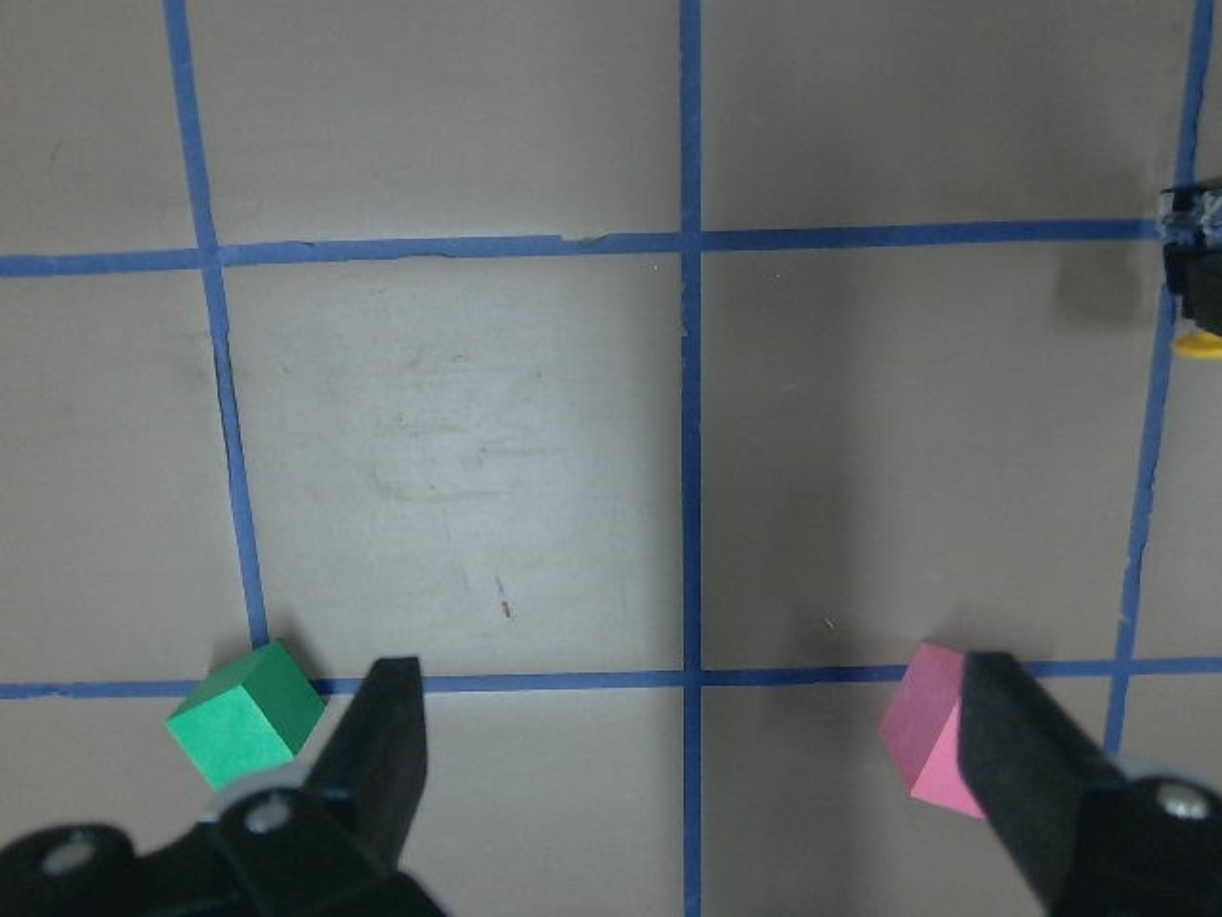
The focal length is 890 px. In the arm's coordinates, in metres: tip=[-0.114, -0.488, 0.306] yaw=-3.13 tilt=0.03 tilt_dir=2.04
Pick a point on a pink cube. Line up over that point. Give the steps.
Pink cube: at (919, 730)
Going straight down, the gripper lands at: (654, 394)
Gap right in the picture ≈ 0.134 m
Gap up in the picture ≈ -0.173 m
Picture right, in the arm's axes = (cos(yaw), sin(yaw)) = (cos(-3.13), sin(-3.13)) = (-1.000, -0.012)
Picture up, in the arm's axes = (-sin(yaw), cos(yaw)) = (0.012, -1.000)
Move = gap right * picture right + gap up * picture up = 0.134 * (-1.000, -0.012) + (-0.173) * (0.012, -1.000) = (-0.136, 0.171) m
New position = tip + move = (-0.114, -0.488) + (-0.136, 0.171) = (-0.250, -0.317) m
Length of the move = sqrt((-0.136)^2 + 0.171^2) = 0.218 m
Lined up to begin with (within 0.02 m)? 0.218 >= 0.02, so no
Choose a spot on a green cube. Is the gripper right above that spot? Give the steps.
Green cube: at (249, 717)
Going straight down, the gripper lands at: (654, 394)
Gap right in the picture ≈ -0.208 m
Gap up in the picture ≈ -0.155 m
Picture right, in the arm's axes = (cos(yaw), sin(yaw)) = (cos(-3.13), sin(-3.13)) = (-1.000, -0.012)
Picture up, in the arm's axes = (-sin(yaw), cos(yaw)) = (0.012, -1.000)
Move = gap right * picture right + gap up * picture up = -0.208 * (-1.000, -0.012) + (-0.155) * (0.012, -1.000) = (0.206, 0.157) m
New position = tip + move = (-0.114, -0.488) + (0.206, 0.157) = (0.092, -0.331) m
Length of the move = sqrt(0.206^2 + 0.157^2) = 0.259 m
Lined up (within 0.02 m)? 0.259 >= 0.02, so no
